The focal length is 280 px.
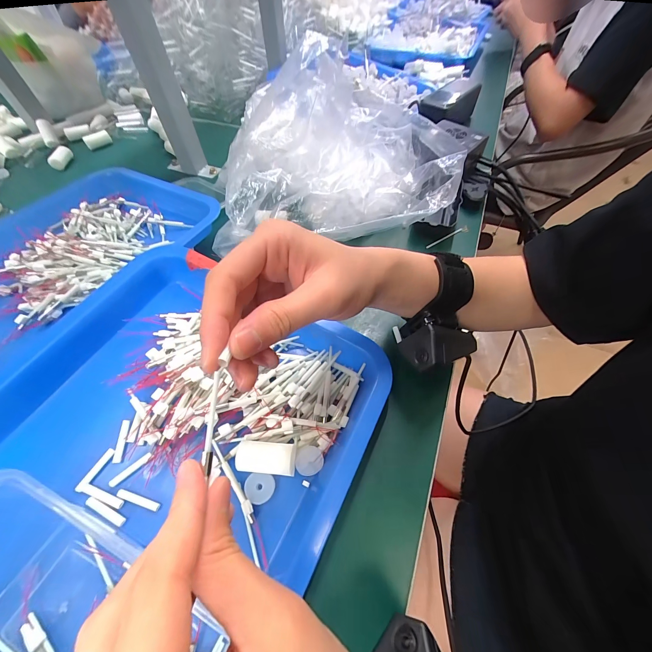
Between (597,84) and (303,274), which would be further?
(597,84)

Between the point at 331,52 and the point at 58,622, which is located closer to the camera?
the point at 58,622

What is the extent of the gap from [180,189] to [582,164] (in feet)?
3.220

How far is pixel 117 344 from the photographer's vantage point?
0.823 feet

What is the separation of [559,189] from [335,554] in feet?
3.523

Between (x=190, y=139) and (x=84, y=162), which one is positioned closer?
(x=190, y=139)

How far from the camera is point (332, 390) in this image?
0.250 meters

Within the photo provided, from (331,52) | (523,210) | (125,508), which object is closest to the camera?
(125,508)

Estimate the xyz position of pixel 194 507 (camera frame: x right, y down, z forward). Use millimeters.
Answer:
(-45, 63, 99)

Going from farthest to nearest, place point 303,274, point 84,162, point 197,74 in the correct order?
1. point 197,74
2. point 84,162
3. point 303,274

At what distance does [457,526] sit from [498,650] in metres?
0.110

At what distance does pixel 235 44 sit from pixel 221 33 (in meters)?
0.046

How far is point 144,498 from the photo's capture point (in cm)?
20.2

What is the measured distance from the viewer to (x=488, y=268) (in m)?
0.249

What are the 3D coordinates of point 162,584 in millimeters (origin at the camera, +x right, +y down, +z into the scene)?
(-45, 71, 78)

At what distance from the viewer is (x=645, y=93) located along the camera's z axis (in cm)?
60.9

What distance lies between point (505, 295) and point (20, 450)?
0.407 m

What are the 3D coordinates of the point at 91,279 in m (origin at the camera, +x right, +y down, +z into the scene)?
(-0.237, -0.047, 0.287)

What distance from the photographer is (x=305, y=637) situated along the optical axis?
8.5 cm

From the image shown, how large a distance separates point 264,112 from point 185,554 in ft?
1.399

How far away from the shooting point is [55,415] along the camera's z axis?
0.752ft

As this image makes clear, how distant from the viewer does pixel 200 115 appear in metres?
0.573

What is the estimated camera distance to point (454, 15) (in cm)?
89.3
